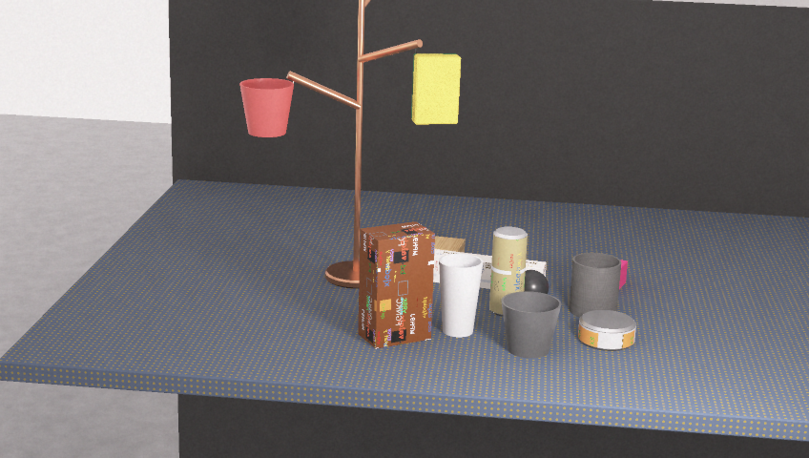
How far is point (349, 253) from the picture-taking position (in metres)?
2.346

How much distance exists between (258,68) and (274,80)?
0.554 metres

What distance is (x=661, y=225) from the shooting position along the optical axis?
255.7 centimetres

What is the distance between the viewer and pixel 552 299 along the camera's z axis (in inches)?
77.05

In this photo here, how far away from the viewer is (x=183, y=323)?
2.013 metres

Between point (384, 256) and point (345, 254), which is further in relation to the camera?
point (345, 254)

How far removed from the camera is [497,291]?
2.071 meters

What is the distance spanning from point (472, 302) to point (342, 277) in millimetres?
291

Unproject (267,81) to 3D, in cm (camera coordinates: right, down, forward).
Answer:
(-21.9, -23.6, 212.5)

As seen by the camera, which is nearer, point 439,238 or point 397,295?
point 397,295

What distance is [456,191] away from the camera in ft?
8.855

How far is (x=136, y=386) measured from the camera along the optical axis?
1850 mm

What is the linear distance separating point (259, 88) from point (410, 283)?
431 mm

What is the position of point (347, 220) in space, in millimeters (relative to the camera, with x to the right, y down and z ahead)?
(-108, -15, 2524)

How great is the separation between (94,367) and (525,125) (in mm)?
1112

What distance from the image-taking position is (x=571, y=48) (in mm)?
2585
